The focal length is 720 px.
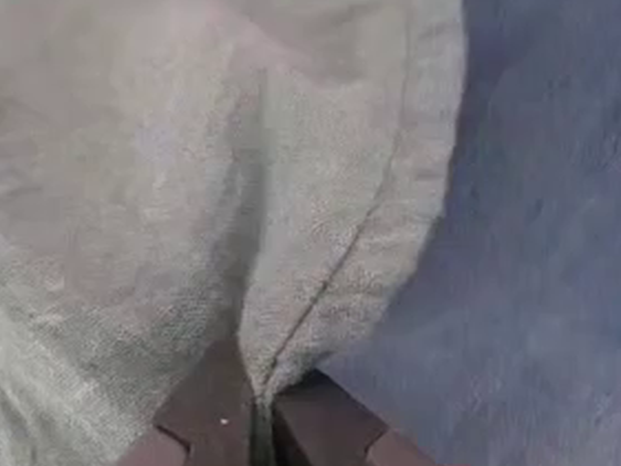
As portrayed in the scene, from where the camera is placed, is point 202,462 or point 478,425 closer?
point 202,462

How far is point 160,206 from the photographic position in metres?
0.121

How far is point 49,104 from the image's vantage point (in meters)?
0.132

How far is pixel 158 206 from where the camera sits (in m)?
0.121

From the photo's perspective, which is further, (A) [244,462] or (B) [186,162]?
(B) [186,162]

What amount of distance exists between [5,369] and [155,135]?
0.049 metres

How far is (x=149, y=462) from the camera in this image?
2.48 inches

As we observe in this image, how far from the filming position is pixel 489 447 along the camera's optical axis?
0.515ft

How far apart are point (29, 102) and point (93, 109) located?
0.014 metres

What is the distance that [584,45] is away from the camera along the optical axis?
0.150 metres

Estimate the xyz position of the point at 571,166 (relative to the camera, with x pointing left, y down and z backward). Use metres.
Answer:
(-0.051, -0.013, -0.153)

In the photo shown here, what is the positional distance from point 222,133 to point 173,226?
18mm

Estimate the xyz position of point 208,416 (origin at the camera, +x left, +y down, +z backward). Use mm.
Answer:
(11, 20, -74)

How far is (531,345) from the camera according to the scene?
0.158 metres

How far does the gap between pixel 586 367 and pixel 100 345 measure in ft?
0.341

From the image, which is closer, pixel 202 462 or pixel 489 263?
pixel 202 462

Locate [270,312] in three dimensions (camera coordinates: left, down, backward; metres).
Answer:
(0.006, 0.011, -0.098)

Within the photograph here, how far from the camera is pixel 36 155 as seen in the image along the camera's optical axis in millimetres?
128

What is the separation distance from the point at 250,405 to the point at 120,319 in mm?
44

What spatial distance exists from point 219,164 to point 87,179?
26 mm

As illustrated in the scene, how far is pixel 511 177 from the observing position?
5.98 inches
